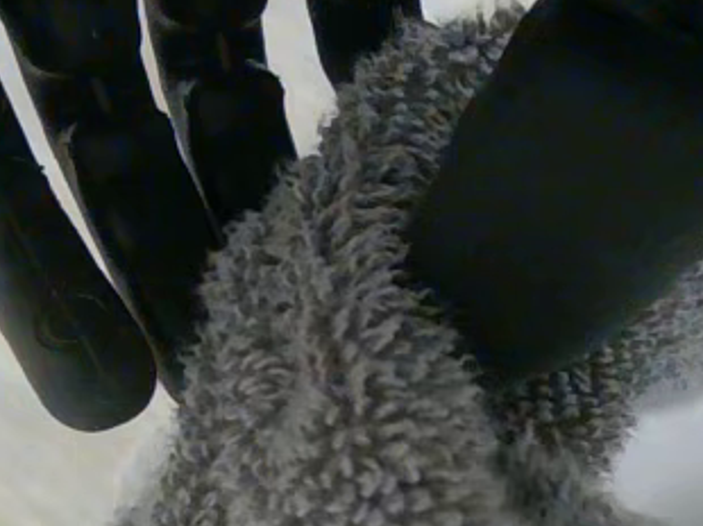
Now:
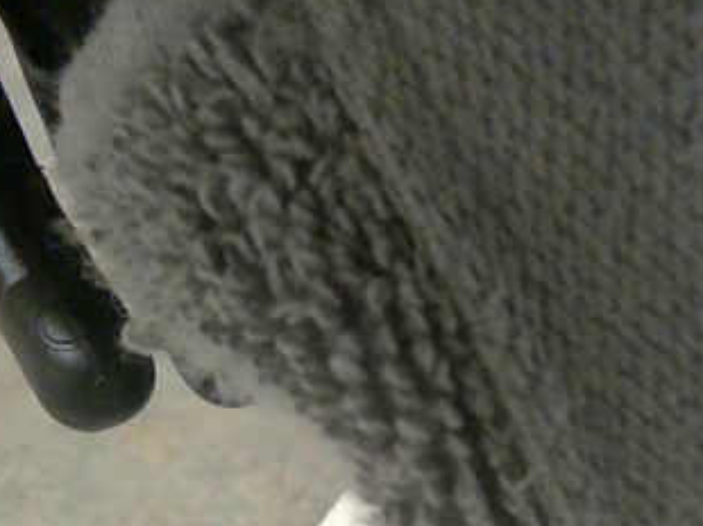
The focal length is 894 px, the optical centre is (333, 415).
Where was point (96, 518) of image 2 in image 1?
out of view
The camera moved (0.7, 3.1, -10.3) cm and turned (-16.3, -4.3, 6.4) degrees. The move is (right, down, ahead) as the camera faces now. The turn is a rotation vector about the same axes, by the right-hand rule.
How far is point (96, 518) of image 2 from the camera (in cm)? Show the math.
In image 1: out of view, so can't triangulate
Depth ≈ 68.0 cm
